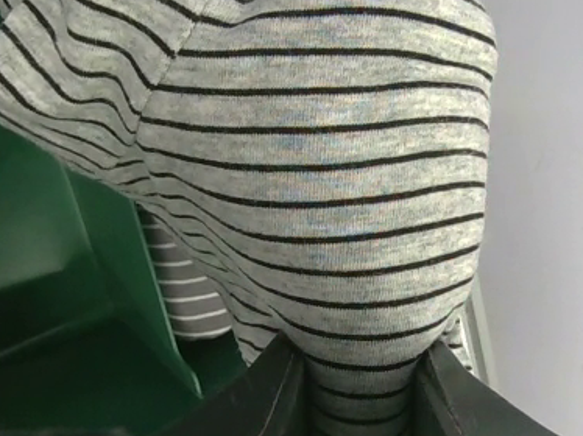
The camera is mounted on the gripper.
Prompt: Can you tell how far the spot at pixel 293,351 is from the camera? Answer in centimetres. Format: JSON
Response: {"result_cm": 11.6}

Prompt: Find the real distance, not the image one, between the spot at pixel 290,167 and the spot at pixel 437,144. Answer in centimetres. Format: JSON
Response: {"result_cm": 2.5}

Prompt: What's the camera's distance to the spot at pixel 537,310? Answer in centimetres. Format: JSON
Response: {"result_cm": 39.6}

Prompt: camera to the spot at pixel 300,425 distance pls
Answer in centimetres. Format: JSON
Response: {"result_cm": 10.4}

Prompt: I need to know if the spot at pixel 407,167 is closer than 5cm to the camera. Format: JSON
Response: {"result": false}

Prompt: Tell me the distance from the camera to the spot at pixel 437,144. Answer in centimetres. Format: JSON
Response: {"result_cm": 10.1}

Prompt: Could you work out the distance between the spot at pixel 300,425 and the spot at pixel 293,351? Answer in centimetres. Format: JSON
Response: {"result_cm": 1.6}

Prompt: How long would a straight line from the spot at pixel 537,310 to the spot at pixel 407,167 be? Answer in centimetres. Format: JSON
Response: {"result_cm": 33.8}

